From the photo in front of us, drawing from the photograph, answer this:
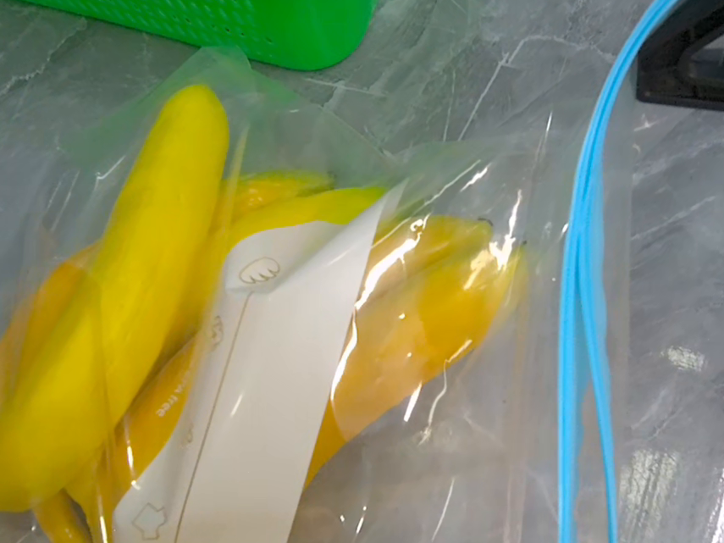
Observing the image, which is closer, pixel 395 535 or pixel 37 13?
pixel 395 535

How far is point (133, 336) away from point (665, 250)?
0.239 m

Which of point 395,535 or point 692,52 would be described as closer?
point 692,52

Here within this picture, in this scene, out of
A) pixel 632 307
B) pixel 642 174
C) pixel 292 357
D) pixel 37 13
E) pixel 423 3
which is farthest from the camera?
pixel 37 13

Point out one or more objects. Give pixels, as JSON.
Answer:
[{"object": "clear plastic zip-top bag", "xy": [444, 503]}, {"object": "blue zip strip", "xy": [583, 325]}]

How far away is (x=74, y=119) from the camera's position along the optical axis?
1.148 ft

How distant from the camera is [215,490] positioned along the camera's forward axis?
18.6 cm

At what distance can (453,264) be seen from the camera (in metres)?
0.220

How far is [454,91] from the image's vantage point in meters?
0.325

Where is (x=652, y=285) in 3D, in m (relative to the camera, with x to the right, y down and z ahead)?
(0.144, 0.006, 0.261)

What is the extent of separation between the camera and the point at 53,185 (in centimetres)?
33.4

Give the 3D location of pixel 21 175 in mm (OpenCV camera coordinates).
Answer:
(-170, -43, 338)

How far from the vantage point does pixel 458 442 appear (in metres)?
0.245

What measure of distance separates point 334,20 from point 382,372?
0.180 metres

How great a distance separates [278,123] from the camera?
0.332 m

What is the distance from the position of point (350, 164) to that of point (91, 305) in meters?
0.146

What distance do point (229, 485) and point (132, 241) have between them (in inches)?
3.55

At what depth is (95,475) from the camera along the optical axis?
8.41 inches
